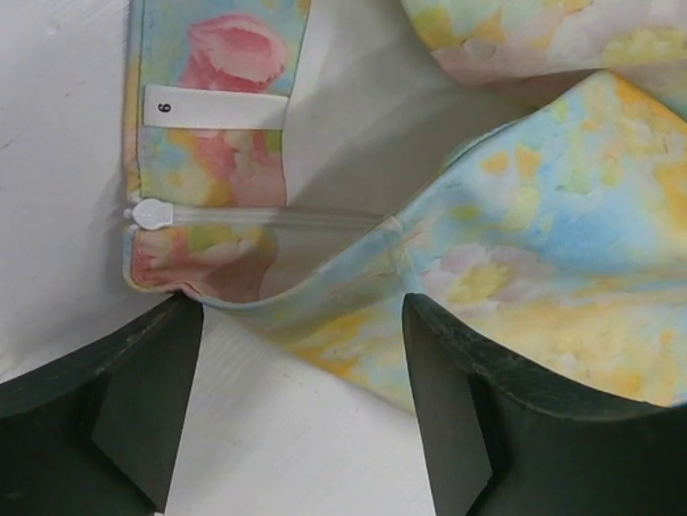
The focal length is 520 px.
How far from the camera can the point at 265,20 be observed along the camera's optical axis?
0.464 feet

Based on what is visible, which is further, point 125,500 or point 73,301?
point 73,301

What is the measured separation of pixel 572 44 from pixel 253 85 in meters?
0.086

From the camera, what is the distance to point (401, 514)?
0.261m

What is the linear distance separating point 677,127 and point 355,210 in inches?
3.90

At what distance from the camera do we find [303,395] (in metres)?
0.200

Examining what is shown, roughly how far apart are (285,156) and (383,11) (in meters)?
0.055

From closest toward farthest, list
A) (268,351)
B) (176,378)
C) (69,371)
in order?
(69,371), (176,378), (268,351)

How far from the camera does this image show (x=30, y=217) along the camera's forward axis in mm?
130

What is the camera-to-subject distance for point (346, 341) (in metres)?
0.178

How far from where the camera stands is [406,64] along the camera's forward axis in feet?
0.565

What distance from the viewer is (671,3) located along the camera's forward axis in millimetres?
124

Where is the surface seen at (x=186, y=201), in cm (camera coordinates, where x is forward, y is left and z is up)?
(14.4, 4.4, 1.6)

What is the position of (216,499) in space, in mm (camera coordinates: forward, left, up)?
(194, 48, -91)

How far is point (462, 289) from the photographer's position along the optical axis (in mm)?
169

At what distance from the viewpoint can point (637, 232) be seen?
0.152m

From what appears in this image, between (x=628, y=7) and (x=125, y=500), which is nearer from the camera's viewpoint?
(x=125, y=500)

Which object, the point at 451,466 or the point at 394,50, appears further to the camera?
the point at 394,50

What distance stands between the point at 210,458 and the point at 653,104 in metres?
0.184

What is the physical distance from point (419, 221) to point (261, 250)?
2.03 inches

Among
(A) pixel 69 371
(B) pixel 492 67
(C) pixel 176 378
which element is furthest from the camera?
(B) pixel 492 67

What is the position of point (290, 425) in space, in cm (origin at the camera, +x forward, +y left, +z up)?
(20.2, 2.1, -6.5)

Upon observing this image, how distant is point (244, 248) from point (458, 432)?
87 millimetres
